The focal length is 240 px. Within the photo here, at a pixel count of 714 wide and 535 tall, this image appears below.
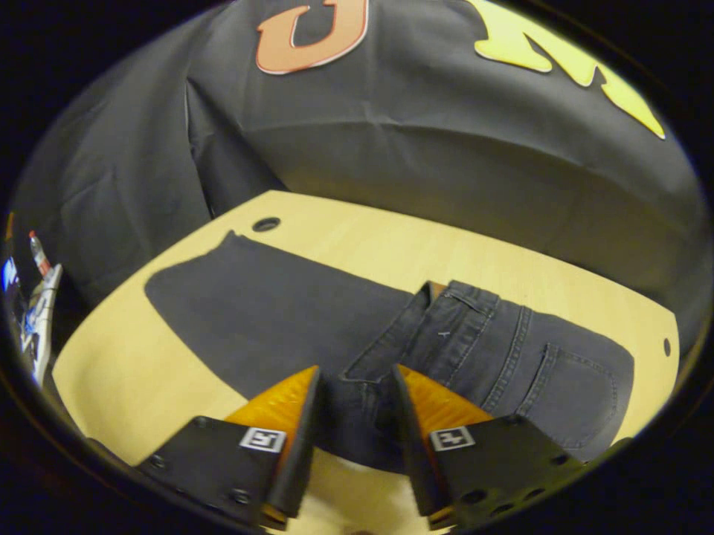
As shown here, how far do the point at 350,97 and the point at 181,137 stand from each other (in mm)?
517

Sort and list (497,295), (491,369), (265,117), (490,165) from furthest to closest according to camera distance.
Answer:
1. (265,117)
2. (490,165)
3. (497,295)
4. (491,369)

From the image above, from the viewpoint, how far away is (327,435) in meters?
0.115

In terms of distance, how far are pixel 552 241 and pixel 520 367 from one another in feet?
0.965

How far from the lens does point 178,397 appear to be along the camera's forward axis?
0.475 ft

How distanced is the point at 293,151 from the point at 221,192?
0.345 m

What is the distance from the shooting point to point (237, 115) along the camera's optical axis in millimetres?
410

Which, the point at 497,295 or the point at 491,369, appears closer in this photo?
the point at 491,369

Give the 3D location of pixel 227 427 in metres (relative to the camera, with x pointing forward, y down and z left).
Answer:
(0.059, 0.067, 0.048)

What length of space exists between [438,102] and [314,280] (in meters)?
0.332

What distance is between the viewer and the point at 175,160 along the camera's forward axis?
0.459m

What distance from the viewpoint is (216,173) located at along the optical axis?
574 millimetres

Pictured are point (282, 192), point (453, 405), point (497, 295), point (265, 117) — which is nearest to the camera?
point (453, 405)

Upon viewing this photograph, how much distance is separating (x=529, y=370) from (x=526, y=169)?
29.7cm

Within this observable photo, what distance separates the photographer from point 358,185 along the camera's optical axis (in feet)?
1.406

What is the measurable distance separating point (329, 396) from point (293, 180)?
498 millimetres

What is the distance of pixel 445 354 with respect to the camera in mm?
149

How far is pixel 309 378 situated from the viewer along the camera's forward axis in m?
0.124

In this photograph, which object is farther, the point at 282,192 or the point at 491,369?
the point at 282,192

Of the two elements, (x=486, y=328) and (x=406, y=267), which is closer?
(x=486, y=328)

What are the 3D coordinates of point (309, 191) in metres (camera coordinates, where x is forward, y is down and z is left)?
(0.499, -0.192, 0.104)

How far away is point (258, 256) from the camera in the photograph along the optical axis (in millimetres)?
300

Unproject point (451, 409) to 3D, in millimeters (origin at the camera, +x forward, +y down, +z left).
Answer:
(83, 72, -43)
